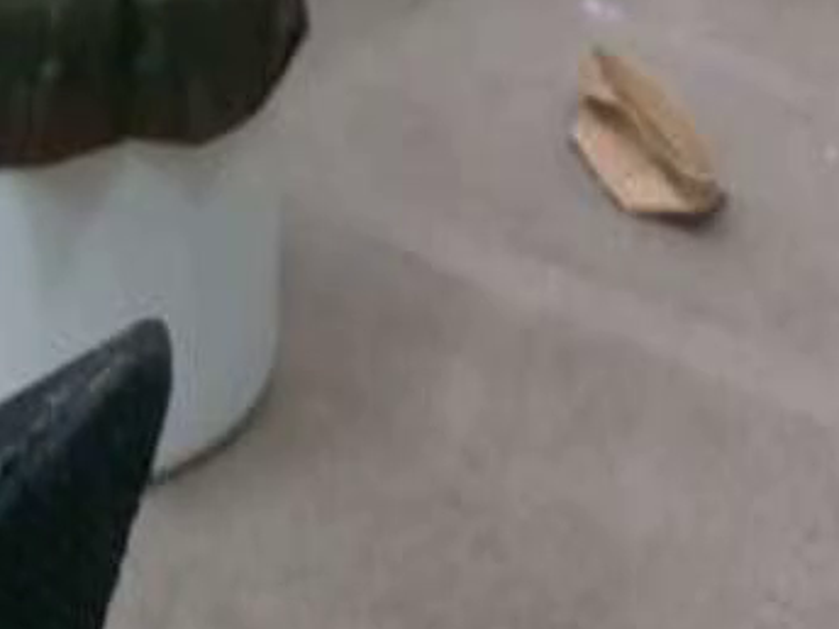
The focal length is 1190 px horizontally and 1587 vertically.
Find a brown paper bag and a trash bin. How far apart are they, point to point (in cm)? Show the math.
Brown paper bag: at (647, 140), depth ≈ 99.4 cm
Trash bin: at (54, 71), depth ≈ 54.4 cm
Difference across the image ≈ 29.8 cm
Depth difference = 99.4 - 54.4 = 45.0 cm
Total distance = √(difference across the image² + depth difference²) = √(29.8² + 45.0²) = 54.0 cm
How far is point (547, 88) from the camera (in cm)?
108.4
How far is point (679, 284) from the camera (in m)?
0.851
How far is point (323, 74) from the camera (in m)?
1.061
